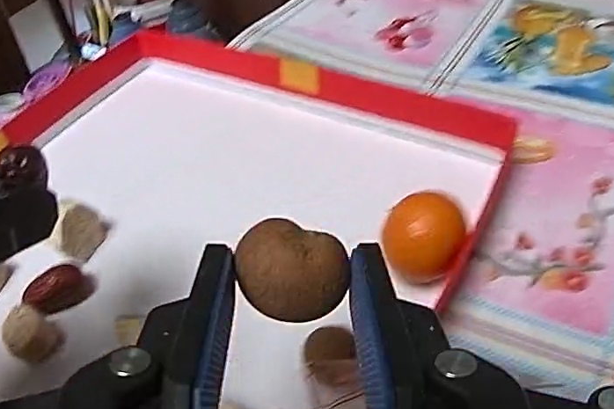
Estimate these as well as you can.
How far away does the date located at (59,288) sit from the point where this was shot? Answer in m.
0.209 m
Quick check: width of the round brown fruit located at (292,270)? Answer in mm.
25 mm
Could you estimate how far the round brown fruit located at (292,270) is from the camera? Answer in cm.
10.9 cm
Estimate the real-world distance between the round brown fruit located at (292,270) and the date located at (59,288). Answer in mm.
145 mm
